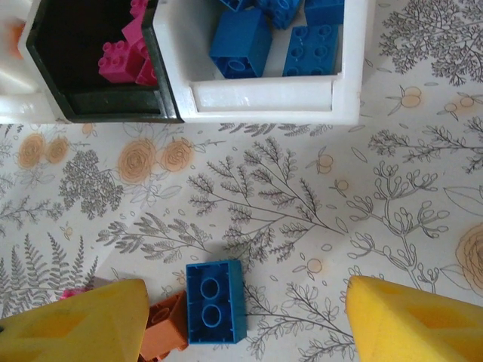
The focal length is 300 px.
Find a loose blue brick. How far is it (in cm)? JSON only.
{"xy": [216, 302], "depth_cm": 18.3}
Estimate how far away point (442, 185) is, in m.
0.172
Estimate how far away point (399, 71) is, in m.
0.197
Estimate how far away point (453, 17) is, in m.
0.193
